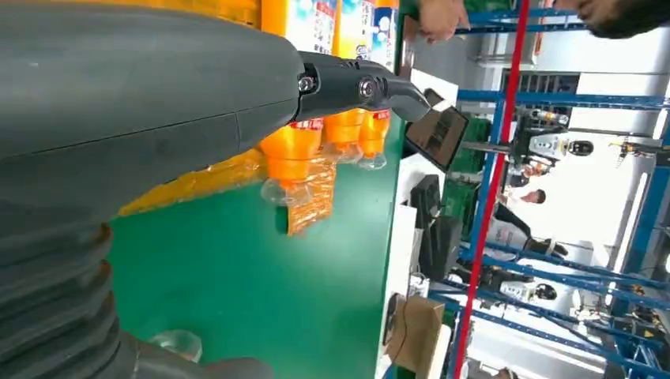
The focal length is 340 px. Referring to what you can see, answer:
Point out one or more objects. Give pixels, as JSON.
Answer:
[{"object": "bottle necks", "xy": [293, 146]}]

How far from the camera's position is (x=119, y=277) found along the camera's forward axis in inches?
11.72

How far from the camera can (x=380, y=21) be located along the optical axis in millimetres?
505

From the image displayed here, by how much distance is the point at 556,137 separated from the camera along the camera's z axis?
3455 mm

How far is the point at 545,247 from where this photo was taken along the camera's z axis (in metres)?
2.476

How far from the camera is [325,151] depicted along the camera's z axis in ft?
1.717

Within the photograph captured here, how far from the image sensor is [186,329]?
0.372m
